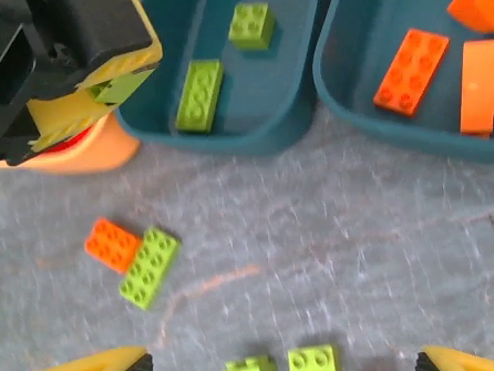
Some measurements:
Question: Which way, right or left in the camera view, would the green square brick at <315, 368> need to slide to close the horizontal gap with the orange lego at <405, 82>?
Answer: right

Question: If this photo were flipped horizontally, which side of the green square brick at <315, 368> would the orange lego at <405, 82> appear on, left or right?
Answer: left

